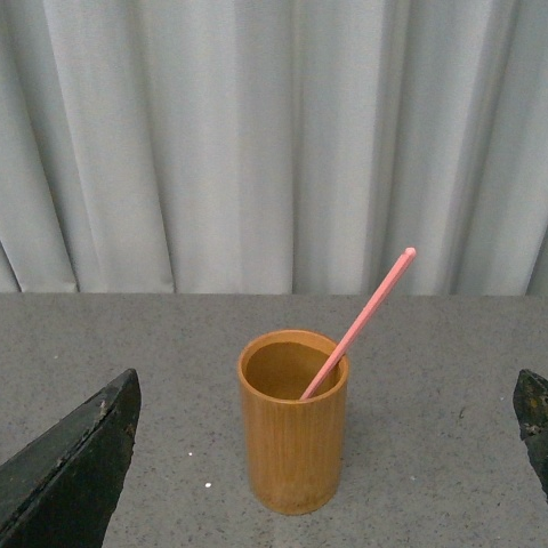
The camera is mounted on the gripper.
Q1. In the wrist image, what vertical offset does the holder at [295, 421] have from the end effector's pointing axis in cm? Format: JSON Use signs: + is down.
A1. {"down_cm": 17.1}

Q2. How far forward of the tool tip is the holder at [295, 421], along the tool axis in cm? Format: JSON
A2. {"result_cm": 14.5}

